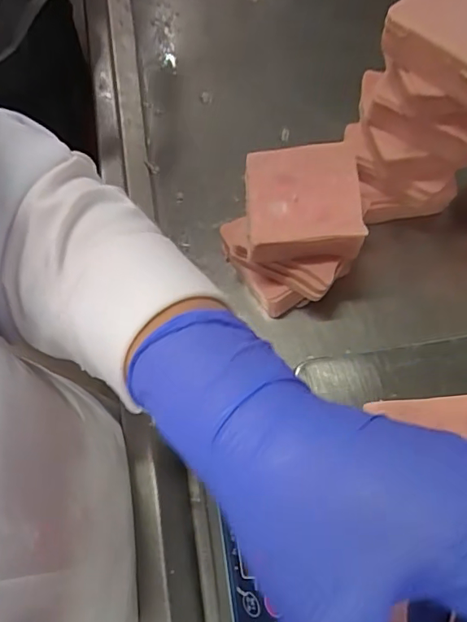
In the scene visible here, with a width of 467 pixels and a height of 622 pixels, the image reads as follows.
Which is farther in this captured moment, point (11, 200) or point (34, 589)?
point (11, 200)

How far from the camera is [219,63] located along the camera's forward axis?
0.630 meters

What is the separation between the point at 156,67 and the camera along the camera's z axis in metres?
0.643

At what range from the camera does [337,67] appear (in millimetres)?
594

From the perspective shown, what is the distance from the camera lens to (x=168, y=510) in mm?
401

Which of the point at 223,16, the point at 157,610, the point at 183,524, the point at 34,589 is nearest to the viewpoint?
the point at 34,589

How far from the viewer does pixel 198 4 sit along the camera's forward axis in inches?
27.22

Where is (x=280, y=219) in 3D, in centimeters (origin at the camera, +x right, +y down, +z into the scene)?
(3.6, -6.8, 43.0)

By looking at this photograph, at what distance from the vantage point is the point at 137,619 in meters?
0.351

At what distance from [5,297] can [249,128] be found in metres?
0.435

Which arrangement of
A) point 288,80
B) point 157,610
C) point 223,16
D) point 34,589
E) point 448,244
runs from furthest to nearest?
point 223,16, point 288,80, point 448,244, point 157,610, point 34,589

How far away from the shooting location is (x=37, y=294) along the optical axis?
0.239 meters

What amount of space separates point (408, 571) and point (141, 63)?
647mm

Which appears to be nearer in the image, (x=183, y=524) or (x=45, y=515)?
(x=45, y=515)

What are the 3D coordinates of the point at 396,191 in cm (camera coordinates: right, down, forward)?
(15.0, -10.2, 49.8)

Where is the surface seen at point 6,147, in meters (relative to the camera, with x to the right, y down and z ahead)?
(-0.110, -0.074, 0.253)

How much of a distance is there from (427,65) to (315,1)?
31.8cm

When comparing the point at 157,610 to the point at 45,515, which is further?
the point at 157,610

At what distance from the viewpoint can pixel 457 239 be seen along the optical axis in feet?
1.798

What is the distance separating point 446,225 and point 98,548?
472mm

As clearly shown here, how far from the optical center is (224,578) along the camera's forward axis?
0.339 meters

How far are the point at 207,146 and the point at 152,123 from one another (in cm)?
6.8

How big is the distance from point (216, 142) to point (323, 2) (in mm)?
211
